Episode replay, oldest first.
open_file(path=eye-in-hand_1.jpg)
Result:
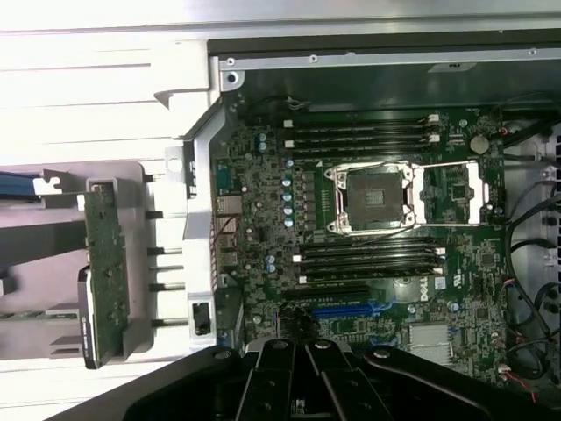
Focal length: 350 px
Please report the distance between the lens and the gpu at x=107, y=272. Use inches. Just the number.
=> 12.3
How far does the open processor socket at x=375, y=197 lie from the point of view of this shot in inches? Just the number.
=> 14.2
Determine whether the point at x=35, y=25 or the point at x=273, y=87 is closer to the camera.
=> point at x=273, y=87
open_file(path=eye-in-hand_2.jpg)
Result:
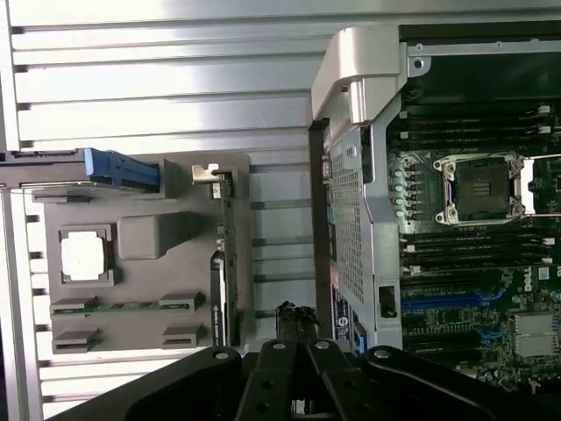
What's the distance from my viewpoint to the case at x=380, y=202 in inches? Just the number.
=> 8.7
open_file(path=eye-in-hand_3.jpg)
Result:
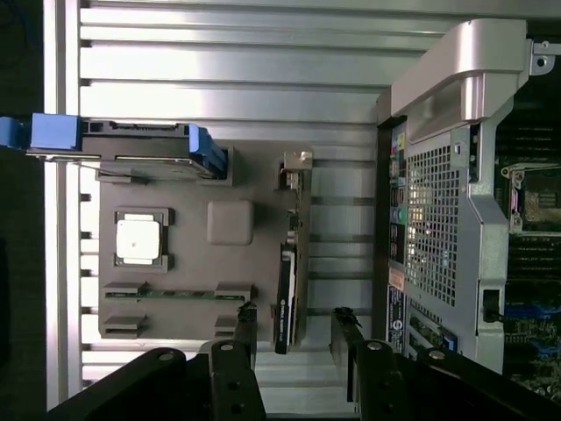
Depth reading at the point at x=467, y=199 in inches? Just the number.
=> 8.5
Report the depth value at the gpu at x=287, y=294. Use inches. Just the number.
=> 11.4
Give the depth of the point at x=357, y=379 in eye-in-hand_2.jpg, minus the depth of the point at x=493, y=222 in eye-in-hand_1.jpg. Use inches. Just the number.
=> -11.0
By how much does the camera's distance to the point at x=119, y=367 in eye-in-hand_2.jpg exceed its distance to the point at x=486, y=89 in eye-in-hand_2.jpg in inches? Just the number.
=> 2.6
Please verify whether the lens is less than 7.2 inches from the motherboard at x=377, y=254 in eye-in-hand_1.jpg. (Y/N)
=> N
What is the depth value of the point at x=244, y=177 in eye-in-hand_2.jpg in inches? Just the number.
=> 14.5
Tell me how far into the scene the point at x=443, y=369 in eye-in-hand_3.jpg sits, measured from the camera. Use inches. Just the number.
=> 3.6
